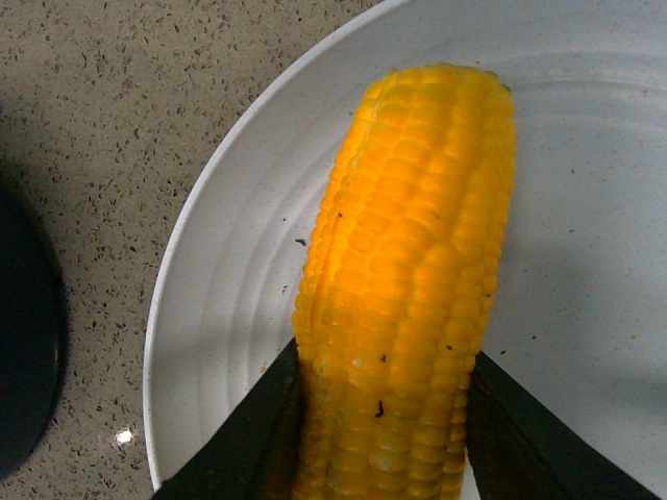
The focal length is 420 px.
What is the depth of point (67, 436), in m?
0.164
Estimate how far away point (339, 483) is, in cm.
7.8
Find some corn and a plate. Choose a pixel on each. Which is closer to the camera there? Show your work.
Corn: pixel (394, 299), depth ≈ 7.6 cm
Plate: pixel (577, 328), depth ≈ 10.9 cm
Depths: 7.6 < 10.9
Closer: corn
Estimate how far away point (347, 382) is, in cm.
7.8
